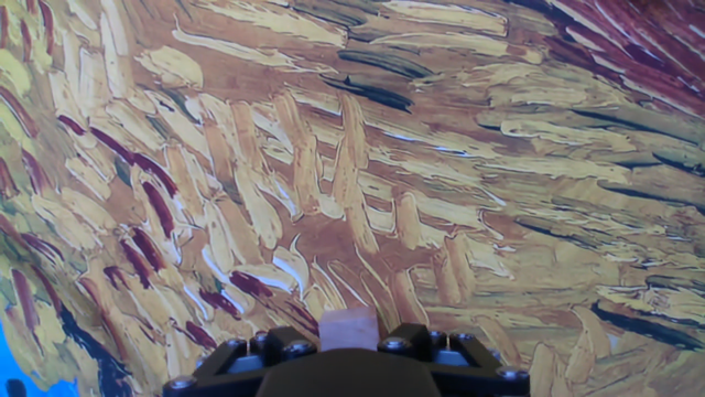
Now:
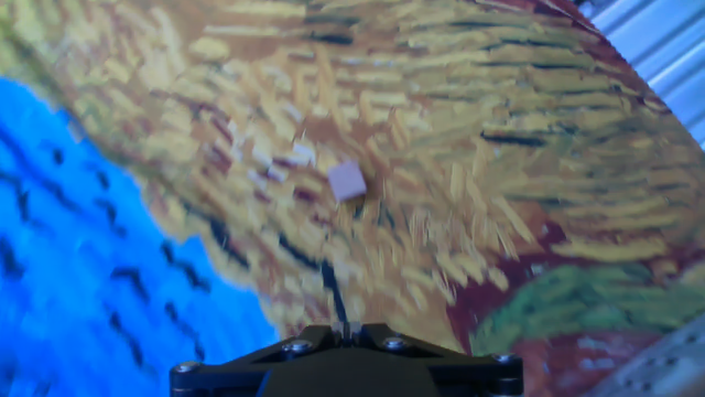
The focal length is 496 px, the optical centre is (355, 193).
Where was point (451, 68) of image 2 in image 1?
[566, 184]
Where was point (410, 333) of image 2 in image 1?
out of view
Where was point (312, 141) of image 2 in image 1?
[307, 256]
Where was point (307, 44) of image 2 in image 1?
[335, 95]
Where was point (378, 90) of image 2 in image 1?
[434, 195]
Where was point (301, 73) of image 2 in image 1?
[313, 138]
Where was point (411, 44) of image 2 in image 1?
[505, 131]
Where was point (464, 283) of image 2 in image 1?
out of view
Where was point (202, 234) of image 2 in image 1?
[82, 380]
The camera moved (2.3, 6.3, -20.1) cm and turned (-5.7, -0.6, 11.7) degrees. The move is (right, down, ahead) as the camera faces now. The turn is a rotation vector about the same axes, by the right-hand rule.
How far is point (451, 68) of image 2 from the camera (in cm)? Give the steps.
Same point in image 1: (566, 184)
Lens distortion: small
With the camera's turn undone = (566, 184) rotated by (5.7, 0.6, -11.7) degrees = (563, 91)
Shift in x = 563 - 451 = 112 px
Pixels from centre = 563 - 355 = 208 px
Depth = (focal length * move right - pixels from centre * move ahead) / shift = (496 * 2.3 - 208 * (-20.1)) / 112 = (1140.8 - (-4180.8)) / 112 = 5321.6 / 112 = 47.5 cm
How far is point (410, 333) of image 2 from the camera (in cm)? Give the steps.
Same point in image 1: out of view, so can't triangulate
Depth by eye: about 49.4 cm
